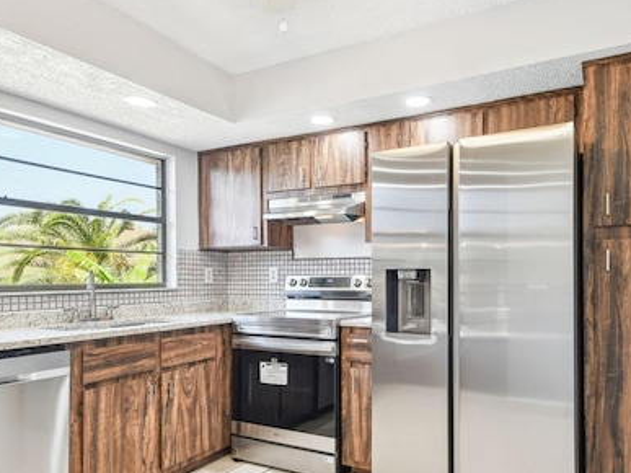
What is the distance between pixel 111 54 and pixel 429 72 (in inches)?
61.9

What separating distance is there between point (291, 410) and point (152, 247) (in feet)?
5.43

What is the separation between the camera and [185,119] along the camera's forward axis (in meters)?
3.20

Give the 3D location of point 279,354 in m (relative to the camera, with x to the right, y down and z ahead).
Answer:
(-0.21, 0.74, 2.99)

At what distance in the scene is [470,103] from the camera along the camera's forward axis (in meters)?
2.81

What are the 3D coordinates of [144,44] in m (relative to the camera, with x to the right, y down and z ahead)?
(-0.87, -0.98, 2.69)

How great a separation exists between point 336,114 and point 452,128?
702mm

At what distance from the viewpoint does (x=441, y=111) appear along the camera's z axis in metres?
2.94

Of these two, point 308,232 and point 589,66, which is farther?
point 308,232

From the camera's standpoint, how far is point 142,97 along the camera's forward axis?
2837mm

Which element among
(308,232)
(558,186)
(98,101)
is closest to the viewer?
(558,186)

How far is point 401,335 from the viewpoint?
7.93 ft

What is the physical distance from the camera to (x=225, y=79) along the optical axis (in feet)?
10.6

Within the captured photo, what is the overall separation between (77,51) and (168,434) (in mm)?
2013

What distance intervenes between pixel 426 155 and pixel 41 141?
2.29 m

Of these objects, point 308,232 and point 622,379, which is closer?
point 622,379

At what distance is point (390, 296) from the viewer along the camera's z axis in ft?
8.26

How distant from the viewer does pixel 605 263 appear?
2123 mm

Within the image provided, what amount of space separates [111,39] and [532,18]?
6.60 ft

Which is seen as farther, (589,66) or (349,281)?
(349,281)

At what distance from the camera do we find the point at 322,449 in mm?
2783

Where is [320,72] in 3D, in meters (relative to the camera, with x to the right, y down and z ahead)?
(0.04, -0.94, 2.93)

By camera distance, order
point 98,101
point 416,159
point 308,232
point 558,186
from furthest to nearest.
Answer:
1. point 308,232
2. point 98,101
3. point 416,159
4. point 558,186
